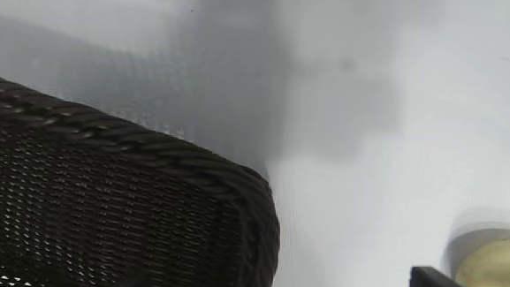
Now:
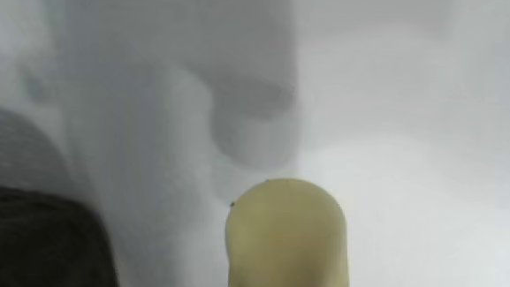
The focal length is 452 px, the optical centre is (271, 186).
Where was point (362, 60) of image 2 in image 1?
out of view
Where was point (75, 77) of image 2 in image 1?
[292, 77]
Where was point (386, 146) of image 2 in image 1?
out of view
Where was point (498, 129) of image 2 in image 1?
out of view
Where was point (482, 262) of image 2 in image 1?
out of view
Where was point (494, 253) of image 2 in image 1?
out of view
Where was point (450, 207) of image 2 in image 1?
out of view
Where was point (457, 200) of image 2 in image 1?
out of view
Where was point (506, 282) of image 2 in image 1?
out of view
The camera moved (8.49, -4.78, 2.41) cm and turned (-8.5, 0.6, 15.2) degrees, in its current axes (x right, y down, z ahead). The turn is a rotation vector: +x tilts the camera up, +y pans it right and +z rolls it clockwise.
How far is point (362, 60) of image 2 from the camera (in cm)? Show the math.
Same point in image 1: out of view, so can't triangulate
Depth ≈ 19.0 cm
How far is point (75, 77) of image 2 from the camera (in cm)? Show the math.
Same point in image 1: (292, 77)
Lens distortion: small
Without the rotation = (292, 77) rotated by (8.5, -0.6, -15.2) degrees = (248, 2)
Disparity in x = 248 − 75 = 173 px
Pixels from centre = 248 − 271 = -23 px
Depth = (focal length × move right − pixels from centre × move ahead) / disparity = (452 × 8.49 − (-23) × 2.41) / 173 = (3837.48 − (-55.43)) / 173 = 3892.91 / 173 = 22.5 cm
